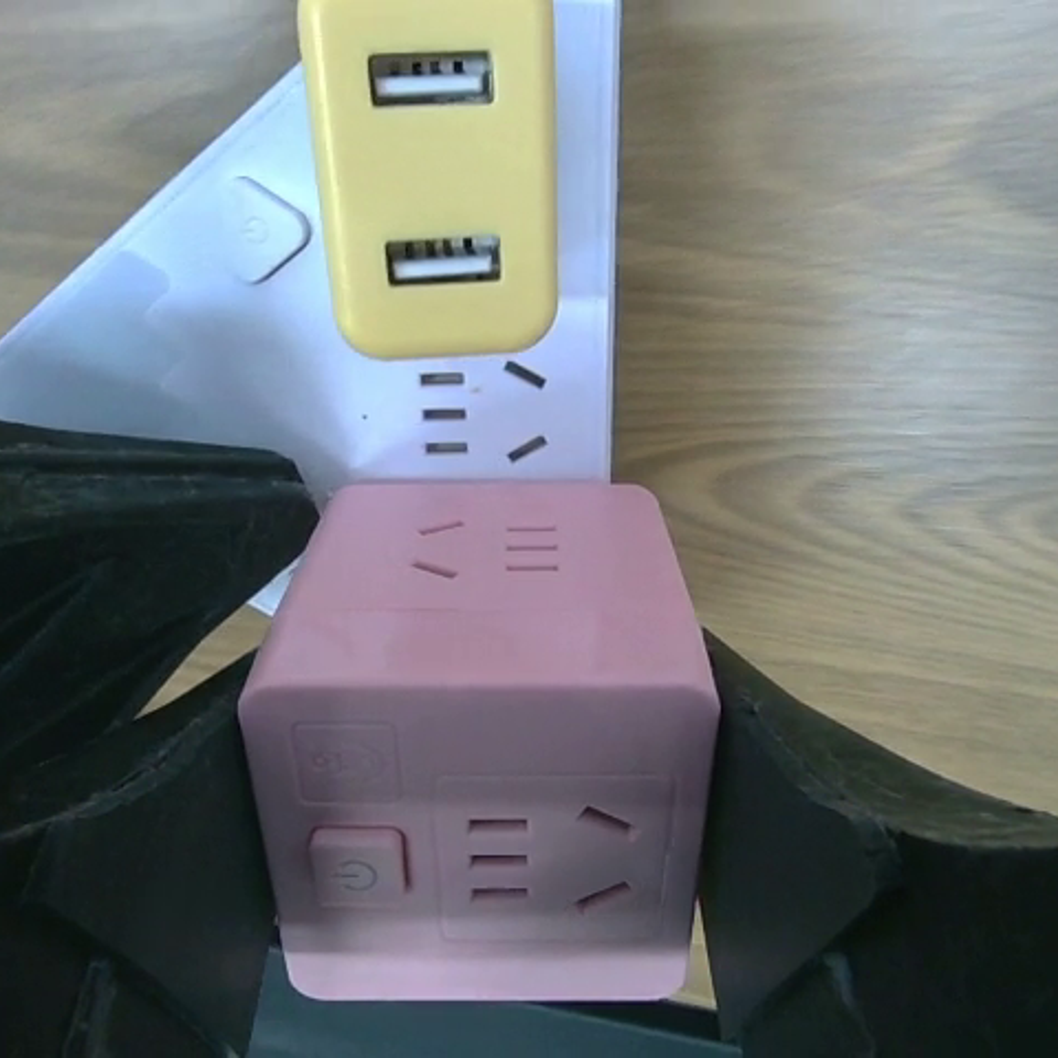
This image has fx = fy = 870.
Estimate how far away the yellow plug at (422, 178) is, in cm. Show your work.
Physical size ≈ 2.8 cm
Edge pixels: (318, 180), (554, 176)
Apparent size = √((554 − 318)² + (180 − 176)²) = 236 px
Depth = focal length × physical size ÷ apparent size = 870 × 2.8 ÷ 236 = 10.3 cm
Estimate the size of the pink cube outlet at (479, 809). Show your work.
Physical size ≈ 7.9 cm
Edge pixels: (479, 483), (479, 999)
Apparent size = 999 − 483 = 516 px
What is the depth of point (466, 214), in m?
0.106
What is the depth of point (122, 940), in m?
0.078
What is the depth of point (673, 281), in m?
0.167
